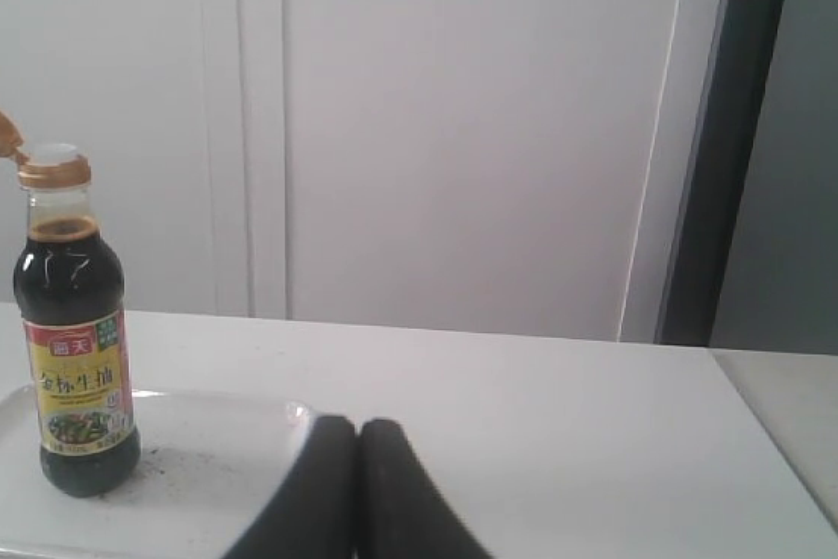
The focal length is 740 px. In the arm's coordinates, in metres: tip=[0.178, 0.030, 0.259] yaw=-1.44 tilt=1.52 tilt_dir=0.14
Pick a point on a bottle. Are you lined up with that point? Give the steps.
Bottle: at (67, 277)
Where the gripper would land if lowered vertically: below the picture
Gap right in the picture ≈ -0.179 m
Gap up in the picture ≈ 0.328 m
Picture right, in the arm's axes = (cos(yaw), sin(yaw)) = (cos(-1.44), sin(-1.44)) = (0.130, -0.991)
Picture up, in the arm's axes = (-sin(yaw), cos(yaw)) = (0.991, 0.130)
Move = gap right × picture right + gap up × picture up = -0.179 × (0.130, -0.991) + 0.328 × (0.991, 0.130) = (0.302, 0.220) m
Goal = tip + move = (0.178, 0.030) + (0.302, 0.220) = (0.480, 0.250) m
Length of the move = √(0.302² + 0.220²) = 0.374 m
Lined up (within 0.02 m)? 0.374 ≥ 0.02, so no
